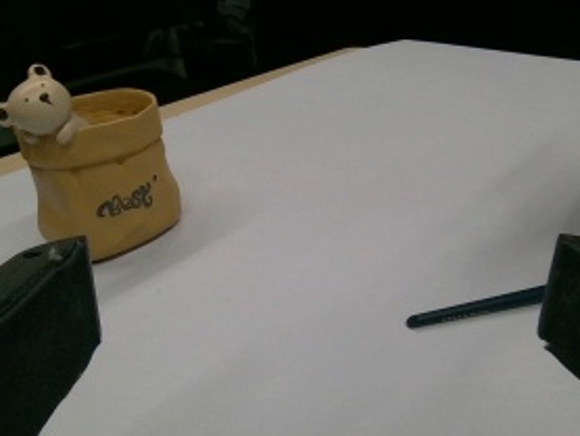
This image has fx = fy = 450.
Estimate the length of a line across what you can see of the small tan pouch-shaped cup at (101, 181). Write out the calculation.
Actual span ~ 10.0 cm
Edges: (80, 97), (120, 253)
Apparent span = sqrt((120 - 80)**2 + (253 - 97)**2) = 161 px
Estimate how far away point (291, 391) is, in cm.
18.4
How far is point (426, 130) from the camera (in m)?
0.388
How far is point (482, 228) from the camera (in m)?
0.267
